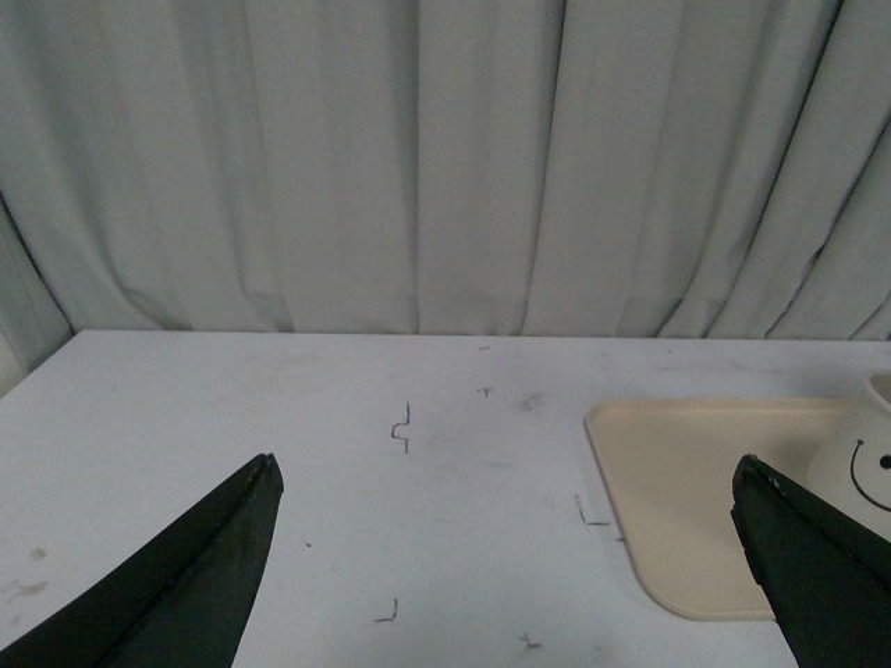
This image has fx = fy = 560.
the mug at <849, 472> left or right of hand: Right.
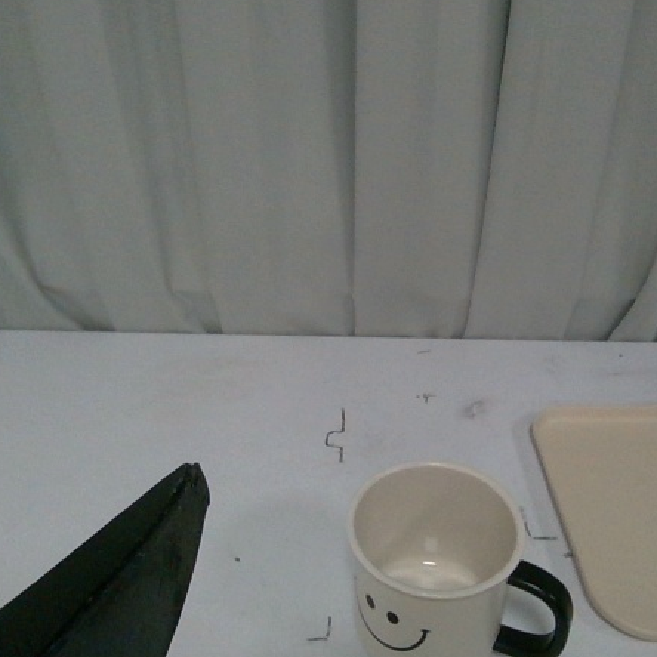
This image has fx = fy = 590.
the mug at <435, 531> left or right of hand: Right.
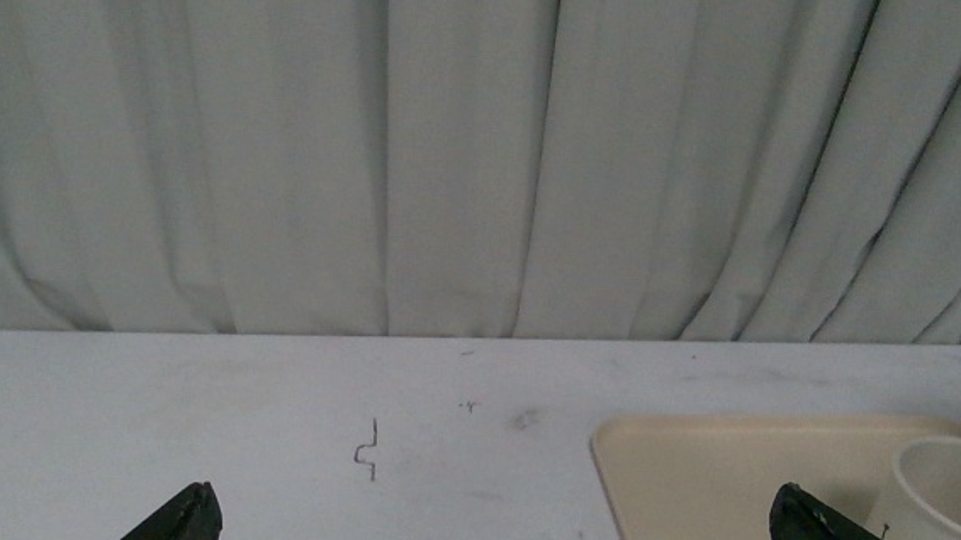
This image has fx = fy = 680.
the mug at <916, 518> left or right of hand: Right.
